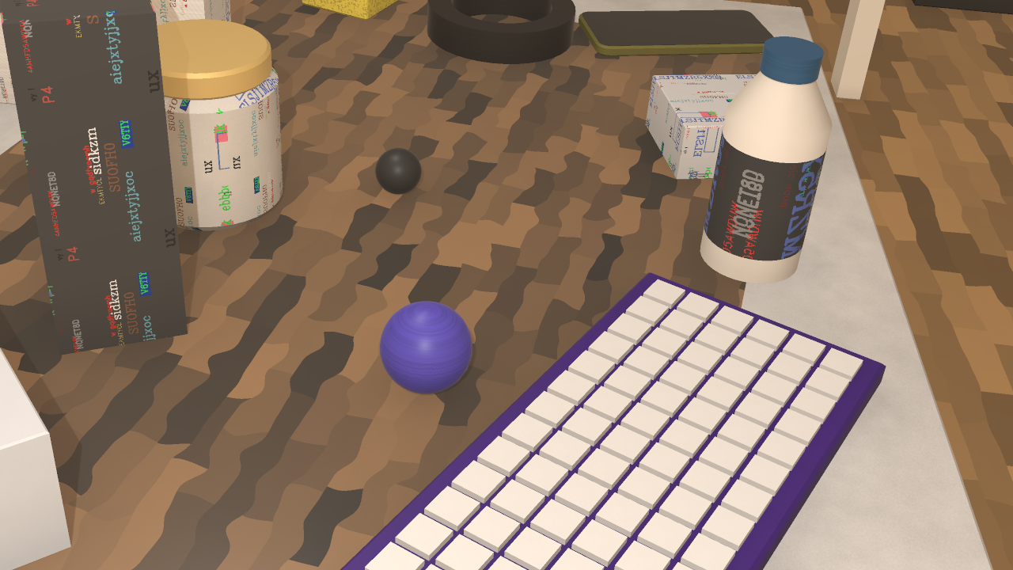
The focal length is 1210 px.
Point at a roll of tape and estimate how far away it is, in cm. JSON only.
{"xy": [502, 36], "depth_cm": 86.5}
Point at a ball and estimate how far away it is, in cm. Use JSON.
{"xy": [426, 347], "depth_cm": 53.7}
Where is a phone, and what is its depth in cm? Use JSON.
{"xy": [673, 32], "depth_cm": 92.6}
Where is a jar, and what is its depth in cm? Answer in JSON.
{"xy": [221, 122], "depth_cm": 62.6}
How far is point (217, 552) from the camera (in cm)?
47.6
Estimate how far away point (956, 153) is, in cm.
281.0
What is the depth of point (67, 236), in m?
0.536
